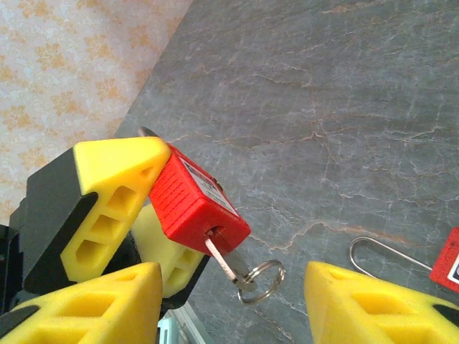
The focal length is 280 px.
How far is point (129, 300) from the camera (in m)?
0.068
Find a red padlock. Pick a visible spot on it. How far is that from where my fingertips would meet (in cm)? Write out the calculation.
Where the fingertips would meet: at (233, 275), depth: about 9.3 cm
Red padlock: at (195, 211), depth: about 10.0 cm
Forward = object depth - fingertip depth = 10.0 - 9.3 = 0.7 cm
Right of the fingertips: about -1.4 cm
Down from the fingertips: about -2.0 cm
Distance = sqrt(forward^2 + right^2 + down^2) = sqrt(0.7^2 + (-1.4)^2 + (-2.0)^2) = 2.5 cm
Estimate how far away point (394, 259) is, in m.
0.215
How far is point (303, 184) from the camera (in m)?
0.285
